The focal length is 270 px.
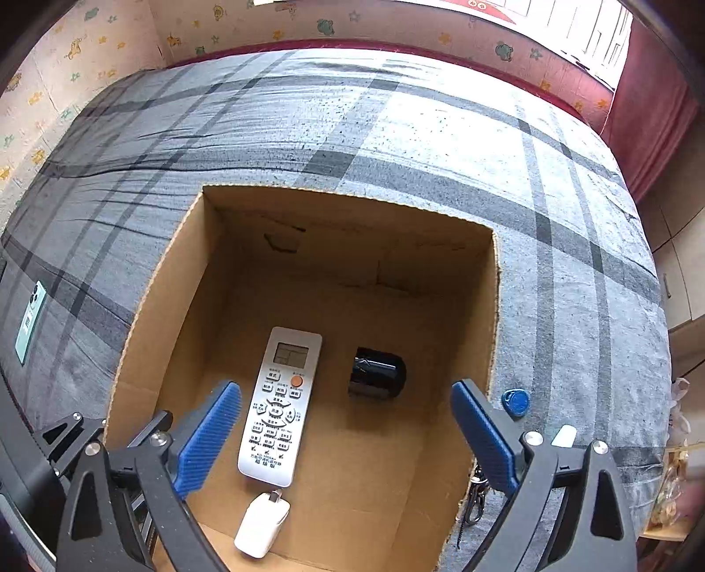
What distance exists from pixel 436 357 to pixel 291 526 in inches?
8.13

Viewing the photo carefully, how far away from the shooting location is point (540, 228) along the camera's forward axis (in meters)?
0.292

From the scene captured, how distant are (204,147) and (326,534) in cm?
57.6

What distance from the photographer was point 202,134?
0.393 meters

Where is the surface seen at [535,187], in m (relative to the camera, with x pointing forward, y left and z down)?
(0.322, -0.295, -0.186)

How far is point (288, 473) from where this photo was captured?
7.03 inches

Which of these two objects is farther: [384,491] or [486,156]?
[486,156]

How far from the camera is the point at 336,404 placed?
0.726ft

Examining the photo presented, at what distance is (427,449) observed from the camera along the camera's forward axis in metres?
0.190

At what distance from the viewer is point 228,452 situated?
0.204 meters

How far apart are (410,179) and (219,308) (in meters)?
0.275

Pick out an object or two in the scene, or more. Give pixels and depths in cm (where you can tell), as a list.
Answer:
- white charger plug (262, 524): 15.1 cm
- white remote (280, 405): 20.3 cm
- blue key fob (516, 403): 21.2 cm
- open cardboard box (146, 343): 14.5 cm
- keyring (474, 506)
- green phone (30, 321)

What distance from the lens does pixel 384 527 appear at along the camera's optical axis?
0.582 feet

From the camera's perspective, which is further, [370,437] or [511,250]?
[511,250]

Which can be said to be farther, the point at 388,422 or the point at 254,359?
the point at 254,359

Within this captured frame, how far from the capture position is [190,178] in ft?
1.126

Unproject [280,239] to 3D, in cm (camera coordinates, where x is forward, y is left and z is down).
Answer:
(22.0, 5.7, -5.6)

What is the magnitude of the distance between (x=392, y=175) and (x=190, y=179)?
309 millimetres
